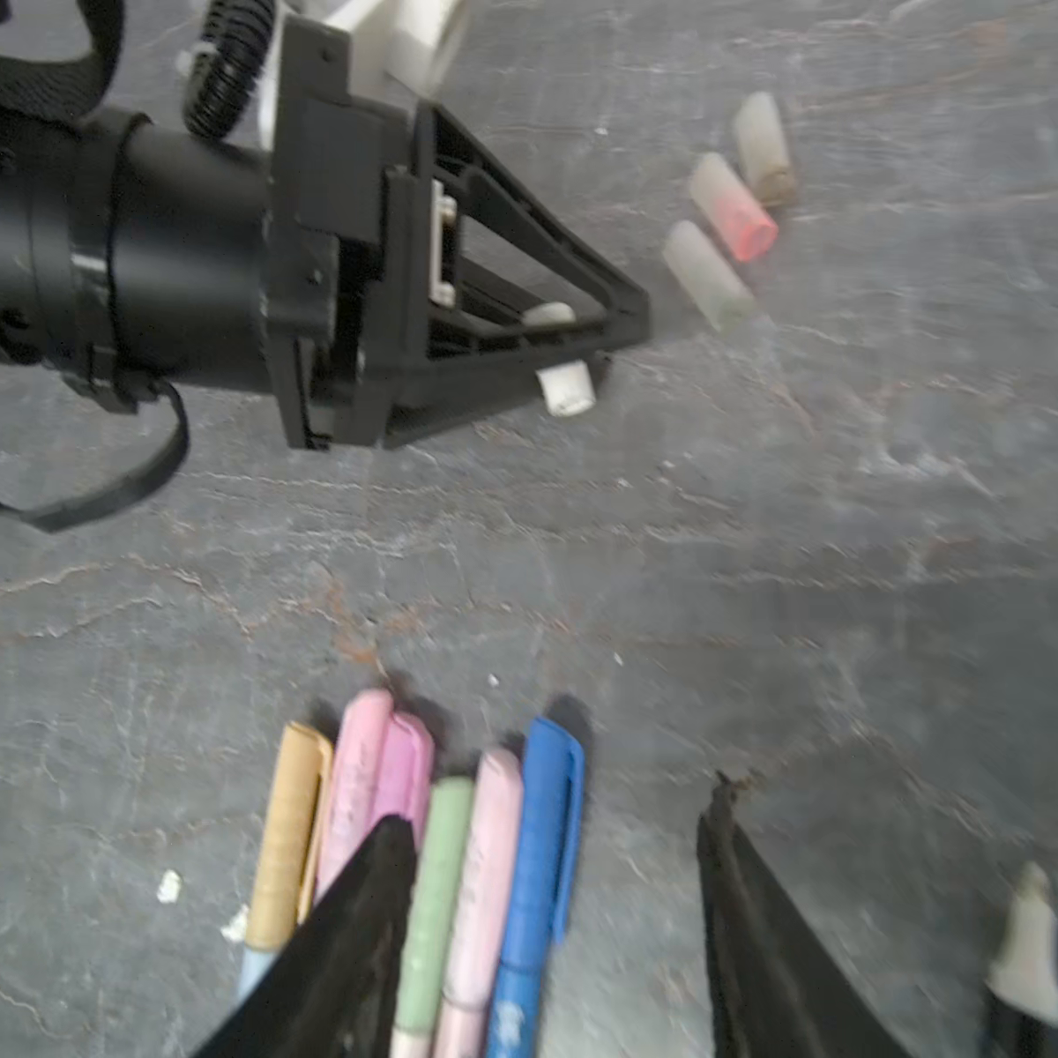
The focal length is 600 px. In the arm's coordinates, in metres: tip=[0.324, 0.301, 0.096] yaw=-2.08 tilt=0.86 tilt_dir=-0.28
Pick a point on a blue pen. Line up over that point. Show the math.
Blue pen: pixel (553, 769)
Going straight down, the gripper lands at: (618, 815)
Offset right in the picture ≈ -0.017 m
Offset up in the picture ≈ 0.011 m
Picture right, in the arm's axes = (cos(yaw), sin(yaw)) = (cos(-2.08), sin(-2.08)) = (-0.487, -0.873)
Picture up, in the arm's axes = (-sin(yaw), cos(yaw)) = (0.873, -0.487)
Move = offset right × picture right + offset up × picture up = -0.017 × (-0.487, -0.873) + 0.011 × (0.873, -0.487) = (0.018, 0.009) m
Target = tip + move = (0.324, 0.301) + (0.018, 0.009) = (0.342, 0.310) m
Length of the move = √(0.018² + 0.009²) = 0.02012 m
Already lined up (within 0.02 m)? 0.02012 ≥ 0.02, so no
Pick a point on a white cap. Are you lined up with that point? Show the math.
White cap: pixel (1023, 982)
Going straight down, the gripper lands at: (618, 815)
Offset right in the picture ≈ 0.089 m
Offset up in the picture ≈ -0.028 m
Picture right, in the arm's axes = (cos(yaw), sin(yaw)) = (cos(-2.08), sin(-2.08)) = (-0.487, -0.873)
Picture up, in the arm's axes = (-sin(yaw), cos(yaw)) = (0.873, -0.487)
Move = offset right × picture right + offset up × picture up = 0.089 × (-0.487, -0.873) + (-0.028) × (0.873, -0.487) = (-0.068, -0.064) m
Target = tip + move = (0.324, 0.301) + (-0.068, -0.064) = (0.256, 0.237) m
Length of the move = √((-0.068)² + (-0.064)²) = 0.093 m
Lined up (within 0.02 m)? 0.093 ≥ 0.02, so no
